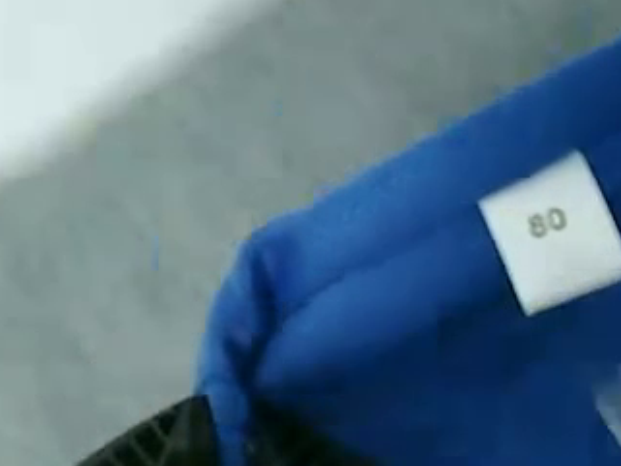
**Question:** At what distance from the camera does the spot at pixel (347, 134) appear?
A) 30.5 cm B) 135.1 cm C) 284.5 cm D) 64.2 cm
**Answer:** A) 30.5 cm

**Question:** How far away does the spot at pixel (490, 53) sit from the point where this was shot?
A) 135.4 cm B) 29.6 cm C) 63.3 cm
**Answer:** B) 29.6 cm

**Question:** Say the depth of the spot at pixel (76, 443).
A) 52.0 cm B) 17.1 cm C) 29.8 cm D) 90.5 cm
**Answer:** C) 29.8 cm

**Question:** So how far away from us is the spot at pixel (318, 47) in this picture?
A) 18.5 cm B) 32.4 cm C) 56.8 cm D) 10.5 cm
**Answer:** B) 32.4 cm

